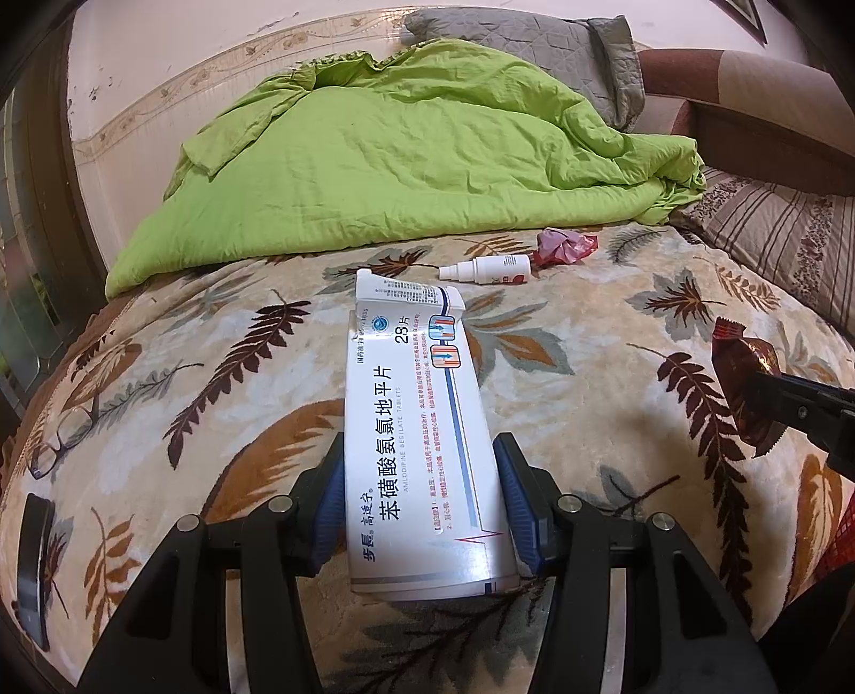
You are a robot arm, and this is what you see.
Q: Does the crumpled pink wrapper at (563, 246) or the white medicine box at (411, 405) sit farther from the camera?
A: the crumpled pink wrapper
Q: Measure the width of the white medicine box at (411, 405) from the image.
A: roughly 1.9 in
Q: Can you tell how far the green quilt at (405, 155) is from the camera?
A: roughly 19.3 in
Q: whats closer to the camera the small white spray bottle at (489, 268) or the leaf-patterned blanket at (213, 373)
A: the leaf-patterned blanket
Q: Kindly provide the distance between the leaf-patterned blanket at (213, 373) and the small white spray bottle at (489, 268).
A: roughly 11.4 in
